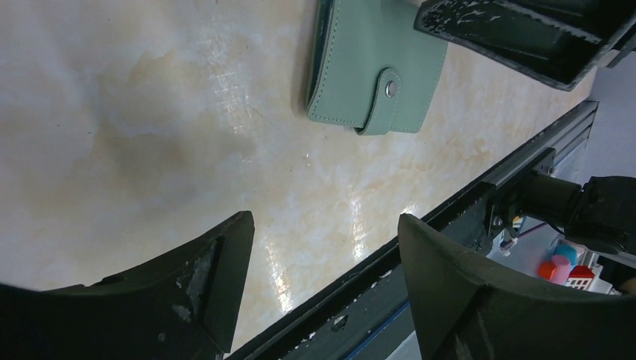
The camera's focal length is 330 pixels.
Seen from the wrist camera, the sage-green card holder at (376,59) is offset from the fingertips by 1.2 inches right.
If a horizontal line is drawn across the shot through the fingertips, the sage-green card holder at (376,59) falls above it.
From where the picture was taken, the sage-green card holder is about 7.5 inches away.
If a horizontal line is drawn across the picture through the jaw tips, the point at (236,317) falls below it.
